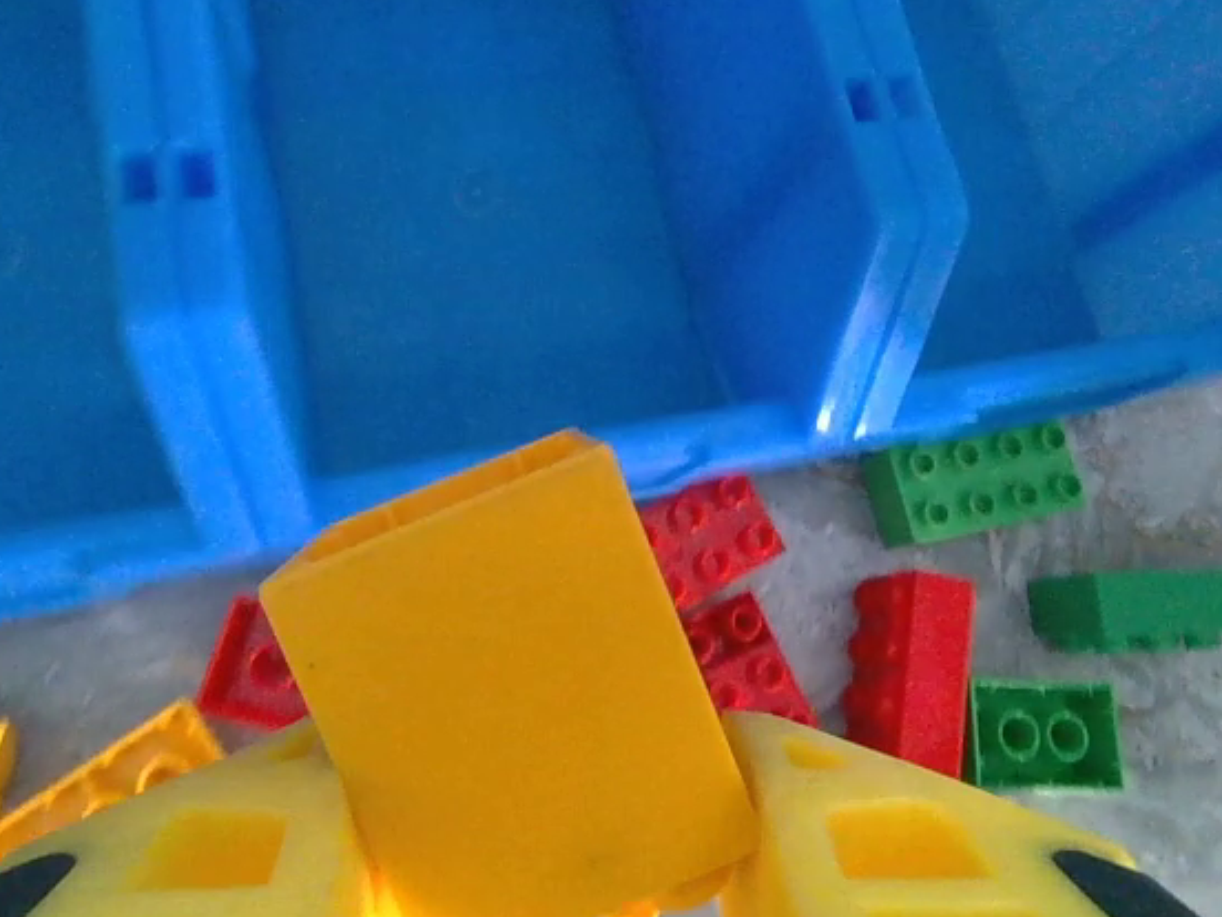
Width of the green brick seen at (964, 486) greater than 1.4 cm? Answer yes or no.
Yes
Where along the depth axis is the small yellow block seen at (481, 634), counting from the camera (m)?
Approx. 0.072 m
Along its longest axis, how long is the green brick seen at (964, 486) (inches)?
Approx. 2.6 in
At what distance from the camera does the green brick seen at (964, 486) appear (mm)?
Approx. 274 mm
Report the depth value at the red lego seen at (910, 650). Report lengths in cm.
Approx. 24.7 cm
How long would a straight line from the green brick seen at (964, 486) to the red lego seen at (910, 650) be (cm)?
Approx. 6.0 cm
